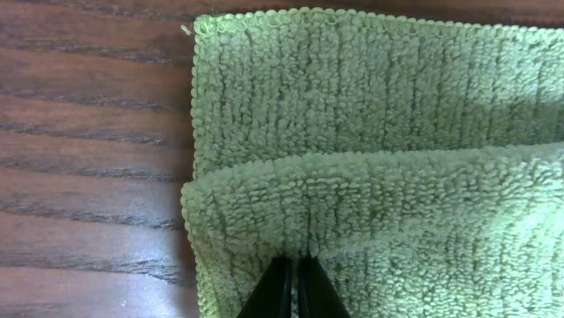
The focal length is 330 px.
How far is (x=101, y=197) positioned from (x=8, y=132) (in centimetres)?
2.9

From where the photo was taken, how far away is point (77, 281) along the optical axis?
96 mm

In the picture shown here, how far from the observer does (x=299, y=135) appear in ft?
0.287

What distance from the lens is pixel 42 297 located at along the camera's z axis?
9.6 cm

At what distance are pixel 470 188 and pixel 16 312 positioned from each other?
132 mm

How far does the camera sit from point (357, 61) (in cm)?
8.5

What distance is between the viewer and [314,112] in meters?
0.086

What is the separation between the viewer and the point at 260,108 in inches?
3.38

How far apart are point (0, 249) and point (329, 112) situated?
99mm

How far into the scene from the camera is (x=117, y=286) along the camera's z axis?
0.097m

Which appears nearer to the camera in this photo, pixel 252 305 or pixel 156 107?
pixel 252 305

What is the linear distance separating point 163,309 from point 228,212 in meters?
0.041

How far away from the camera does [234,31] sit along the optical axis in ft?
0.270

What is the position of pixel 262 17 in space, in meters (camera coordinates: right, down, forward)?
(-0.005, -0.036, 0.082)

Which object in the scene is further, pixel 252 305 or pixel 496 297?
pixel 496 297

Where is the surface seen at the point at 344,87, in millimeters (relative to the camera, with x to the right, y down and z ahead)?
(17, -19, 86)

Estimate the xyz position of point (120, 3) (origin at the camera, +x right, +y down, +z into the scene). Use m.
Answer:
(-0.041, -0.040, 0.083)

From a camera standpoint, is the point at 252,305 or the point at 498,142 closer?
the point at 252,305

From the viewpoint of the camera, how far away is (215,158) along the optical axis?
0.288 feet

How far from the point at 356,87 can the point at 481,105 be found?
3.6 centimetres

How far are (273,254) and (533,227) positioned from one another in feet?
0.241
